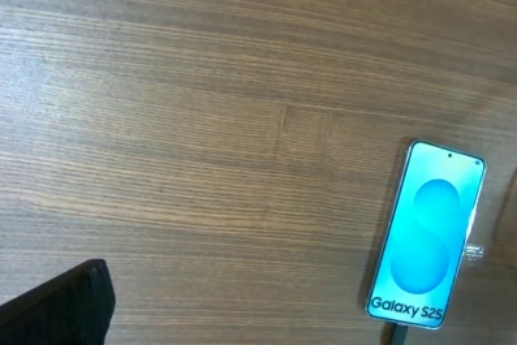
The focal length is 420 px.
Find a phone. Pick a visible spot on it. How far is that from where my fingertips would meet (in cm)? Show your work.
Where the fingertips would meet: pixel (317, 282), depth ≈ 9.5 cm
Phone: pixel (440, 185), depth ≈ 34.1 cm
Forward = object depth - fingertip depth = 34.1 - 9.5 = 24.6 cm
Right of the fingertips ≈ 9.7 cm
Down from the fingertips ≈ 0.9 cm
Distance = sqrt(forward^2 + right^2 + down^2) = sqrt(24.6^2 + 9.7^2 + 0.9^2) = 26.5 cm
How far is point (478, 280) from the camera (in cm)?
36.4
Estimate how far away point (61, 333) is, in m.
0.077
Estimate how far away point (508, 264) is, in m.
0.370
